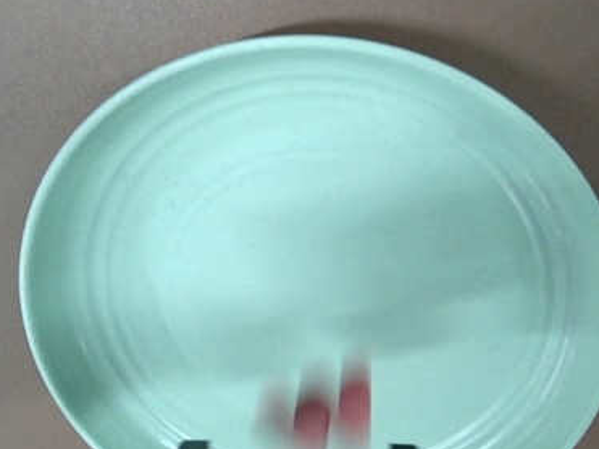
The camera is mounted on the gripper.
Which is further off, the spot at 183,233 or the spot at 194,76?
Answer: spot at 183,233
Say whether the small red letter at 325,414 sits closer to the lens than the pale green plate at 301,188 does.
Answer: No.
Where along the depth axis is the spot at 541,409, counting from the camera? In m, please. Just the number.
Answer: 0.218
Depth estimate for the spot at 186,254, please. In m, please. Just the number.
Answer: 0.223
Is it the spot at 427,131 or the spot at 175,369 that's farther from the camera?
Answer: spot at 175,369
How far does the spot at 335,346 lie from the point of view of this shot? In m, please. Just the number.
Answer: 0.231
